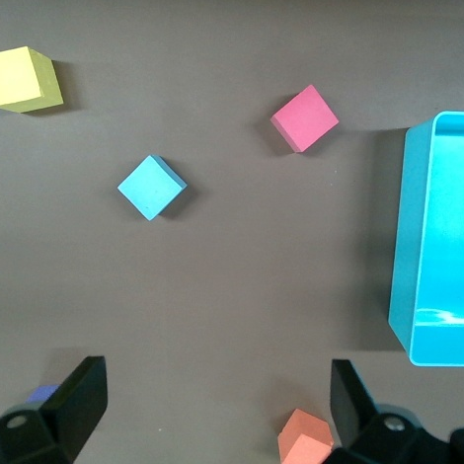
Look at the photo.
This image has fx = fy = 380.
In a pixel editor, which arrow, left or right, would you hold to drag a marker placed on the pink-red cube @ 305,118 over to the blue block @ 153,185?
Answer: left
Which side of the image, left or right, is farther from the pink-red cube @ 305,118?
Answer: left
